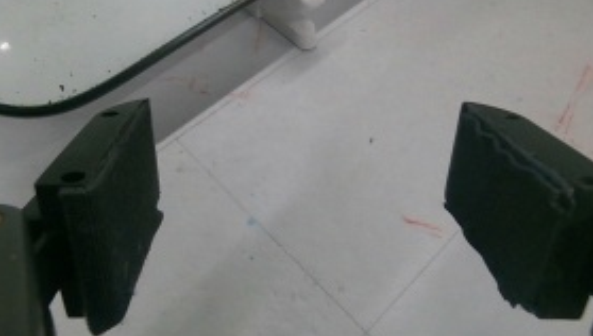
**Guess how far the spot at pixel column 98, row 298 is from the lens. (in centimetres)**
8.0 cm.

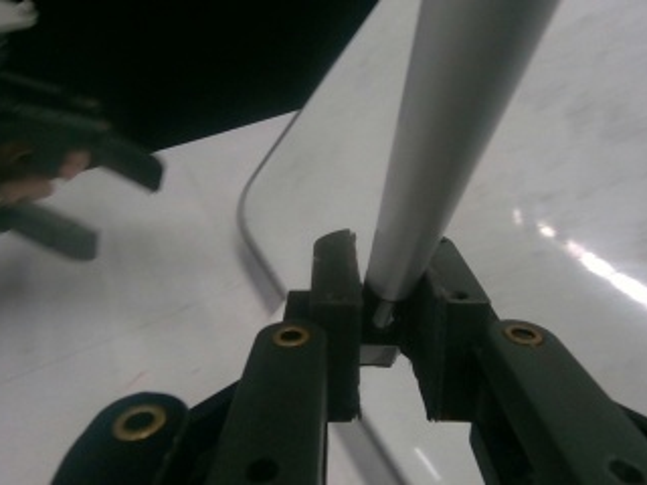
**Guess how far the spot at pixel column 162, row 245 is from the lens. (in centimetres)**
35.2 cm.

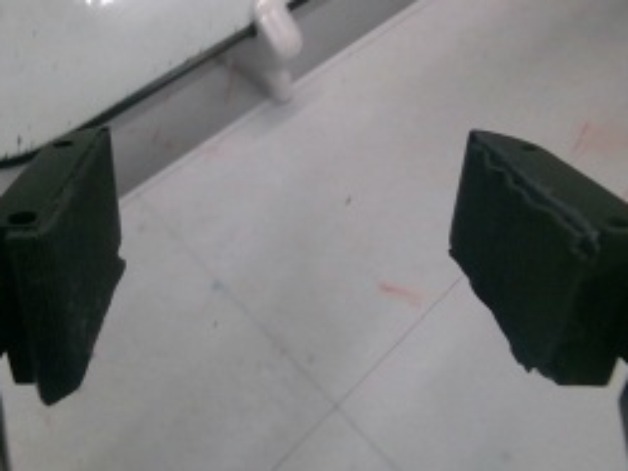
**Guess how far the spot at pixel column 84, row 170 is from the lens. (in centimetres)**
9.0 cm.

